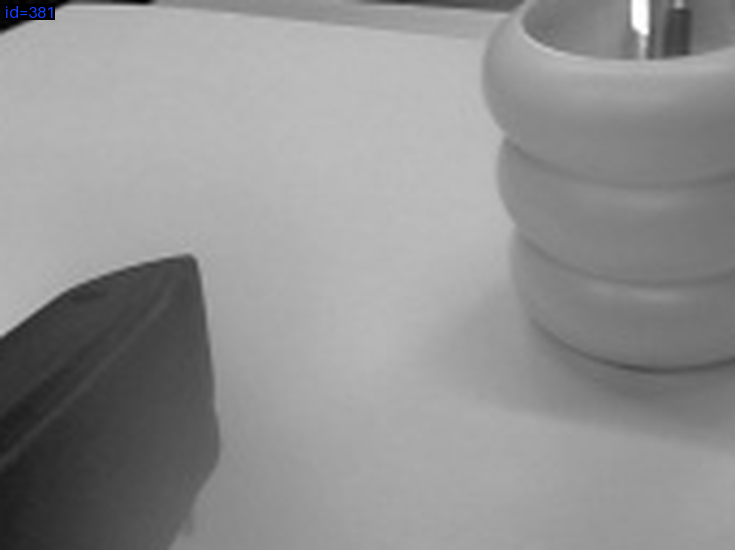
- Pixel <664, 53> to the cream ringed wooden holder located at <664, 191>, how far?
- It comes to 6.1 cm.
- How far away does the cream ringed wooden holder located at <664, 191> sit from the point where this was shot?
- It's about 23.8 cm away.
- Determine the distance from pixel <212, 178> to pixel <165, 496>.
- Roughly 36.5 cm.
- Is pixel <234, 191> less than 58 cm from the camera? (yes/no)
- Yes
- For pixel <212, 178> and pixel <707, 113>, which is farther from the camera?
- pixel <212, 178>
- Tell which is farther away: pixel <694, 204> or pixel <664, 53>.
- Pixel <664, 53> is the farther one.
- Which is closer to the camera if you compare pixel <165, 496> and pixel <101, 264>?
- Pixel <165, 496> sits closer.
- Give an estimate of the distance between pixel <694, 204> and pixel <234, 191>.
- The distance is about 23.9 cm.
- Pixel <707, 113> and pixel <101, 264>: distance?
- It comes to 25.8 cm.
